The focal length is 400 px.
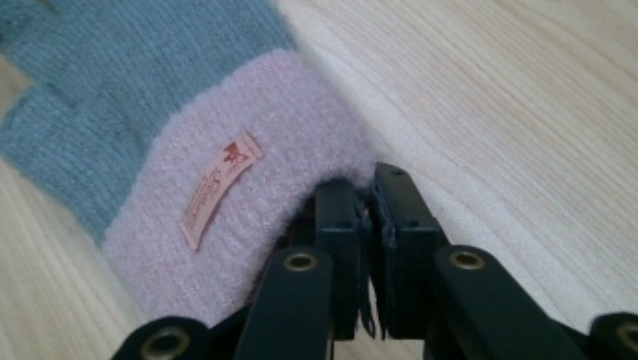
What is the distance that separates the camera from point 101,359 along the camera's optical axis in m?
0.147

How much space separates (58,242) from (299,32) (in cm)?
13.5

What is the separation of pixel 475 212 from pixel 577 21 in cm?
10.9

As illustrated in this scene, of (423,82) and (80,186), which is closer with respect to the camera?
(80,186)

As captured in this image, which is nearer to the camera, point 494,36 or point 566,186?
point 566,186

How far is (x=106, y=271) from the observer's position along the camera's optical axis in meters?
0.156

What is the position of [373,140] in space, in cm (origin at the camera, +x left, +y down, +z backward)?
(-2.3, -1.7, -16.9)

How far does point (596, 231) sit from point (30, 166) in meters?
0.209

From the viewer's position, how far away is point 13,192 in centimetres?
16.8

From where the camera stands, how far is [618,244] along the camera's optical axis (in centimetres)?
15.2

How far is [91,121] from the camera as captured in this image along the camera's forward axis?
0.138 metres

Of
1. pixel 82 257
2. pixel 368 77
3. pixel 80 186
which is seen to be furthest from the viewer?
pixel 368 77

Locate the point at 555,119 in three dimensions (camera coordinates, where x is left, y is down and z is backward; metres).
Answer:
(-0.101, -0.026, -0.169)

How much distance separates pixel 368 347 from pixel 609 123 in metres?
0.137

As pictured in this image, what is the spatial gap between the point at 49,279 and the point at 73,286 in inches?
0.41

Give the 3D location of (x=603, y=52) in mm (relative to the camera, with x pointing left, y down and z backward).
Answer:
(-130, -58, -178)

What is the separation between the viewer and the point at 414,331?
75 millimetres

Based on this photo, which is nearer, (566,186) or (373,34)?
(566,186)

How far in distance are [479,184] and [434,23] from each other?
0.080 meters

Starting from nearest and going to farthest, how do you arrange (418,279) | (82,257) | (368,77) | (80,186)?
(418,279) → (80,186) → (82,257) → (368,77)

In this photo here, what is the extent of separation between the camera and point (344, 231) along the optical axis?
0.242 ft

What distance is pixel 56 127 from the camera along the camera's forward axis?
141mm

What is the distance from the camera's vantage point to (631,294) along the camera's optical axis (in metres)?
0.147
